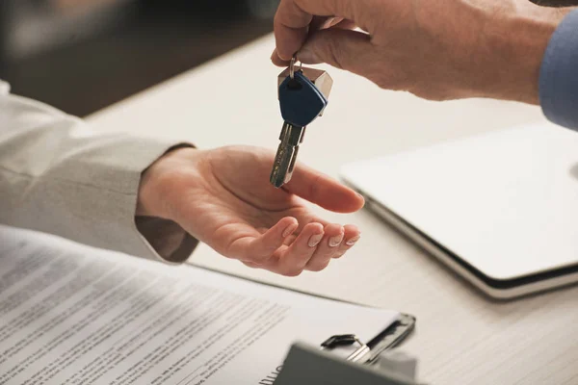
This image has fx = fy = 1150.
extra camera distance the spot at (435, 190) compared to the blue plastic key head @ (301, 100) - 160 millimetres
the silver key blade @ (286, 154) distance to camera - 668 millimetres
Euclidean distance the spot at (68, 265) to the silver key blade @ (286, 154) - 196 millimetres
the spot at (13, 330) camera depth - 697 millimetres
the spot at (13, 330) → the blue plastic key head @ (301, 100) length - 225 millimetres
the spot at (21, 325) depth (from camera) - 702 millimetres
